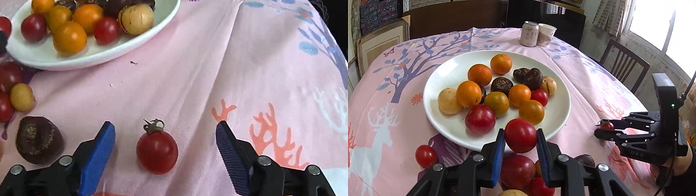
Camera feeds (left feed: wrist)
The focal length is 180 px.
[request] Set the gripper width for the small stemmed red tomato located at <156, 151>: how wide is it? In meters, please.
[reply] 0.028
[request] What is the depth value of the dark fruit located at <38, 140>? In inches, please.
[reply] 4.4
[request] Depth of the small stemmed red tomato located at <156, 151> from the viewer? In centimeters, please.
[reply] 10.9
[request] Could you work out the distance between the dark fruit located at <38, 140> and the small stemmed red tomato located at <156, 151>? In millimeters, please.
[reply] 93
